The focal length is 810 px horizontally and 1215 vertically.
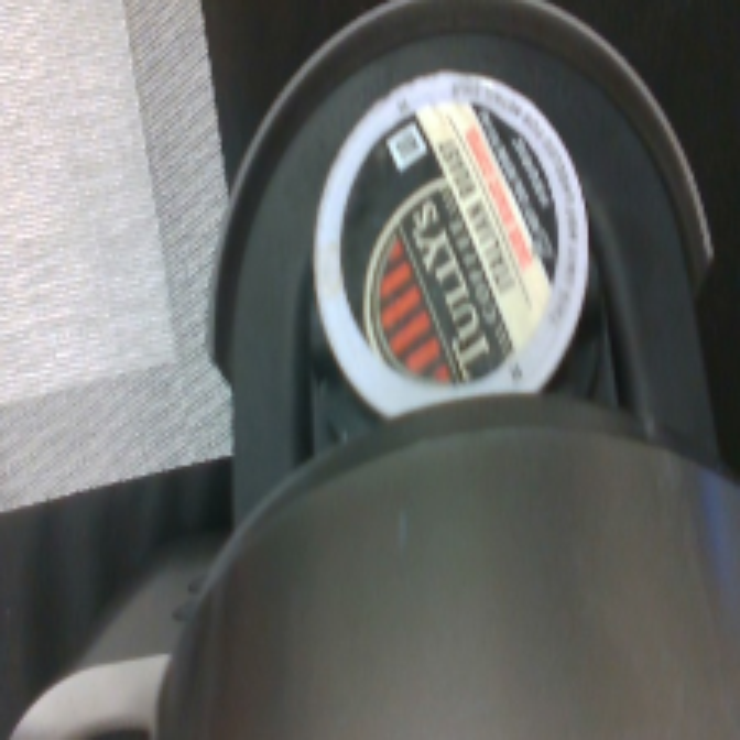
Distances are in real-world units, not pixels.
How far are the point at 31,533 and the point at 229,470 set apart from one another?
12.0 centimetres

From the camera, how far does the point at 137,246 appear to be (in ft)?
1.482

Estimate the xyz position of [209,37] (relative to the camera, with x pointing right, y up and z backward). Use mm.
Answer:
(-91, 118, -434)

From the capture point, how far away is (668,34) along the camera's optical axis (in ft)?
1.371

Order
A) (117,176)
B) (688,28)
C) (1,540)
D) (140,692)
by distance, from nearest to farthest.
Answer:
(140,692)
(688,28)
(117,176)
(1,540)

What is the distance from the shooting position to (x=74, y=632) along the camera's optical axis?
48.0cm

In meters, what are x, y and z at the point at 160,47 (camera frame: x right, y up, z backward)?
(-0.118, 0.115, -0.437)

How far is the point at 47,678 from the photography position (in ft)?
1.592

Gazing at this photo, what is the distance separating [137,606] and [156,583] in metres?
0.020

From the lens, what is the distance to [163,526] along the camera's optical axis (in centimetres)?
46.9

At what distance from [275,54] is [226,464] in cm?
15.4

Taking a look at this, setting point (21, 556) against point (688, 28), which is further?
point (21, 556)

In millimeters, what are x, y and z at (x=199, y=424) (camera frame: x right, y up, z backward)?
(-103, -20, -460)

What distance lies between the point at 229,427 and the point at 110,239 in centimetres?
9.5

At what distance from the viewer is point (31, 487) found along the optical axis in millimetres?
474

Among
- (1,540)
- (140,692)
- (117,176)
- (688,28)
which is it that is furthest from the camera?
(1,540)

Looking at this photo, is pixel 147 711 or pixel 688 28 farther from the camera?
pixel 688 28

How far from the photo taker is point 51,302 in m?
0.460

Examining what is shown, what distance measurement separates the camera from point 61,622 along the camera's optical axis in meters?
0.480

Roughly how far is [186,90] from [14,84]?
9.4cm

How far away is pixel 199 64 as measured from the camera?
43.6cm

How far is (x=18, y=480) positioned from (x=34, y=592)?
0.045 m

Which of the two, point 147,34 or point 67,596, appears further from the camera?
point 67,596
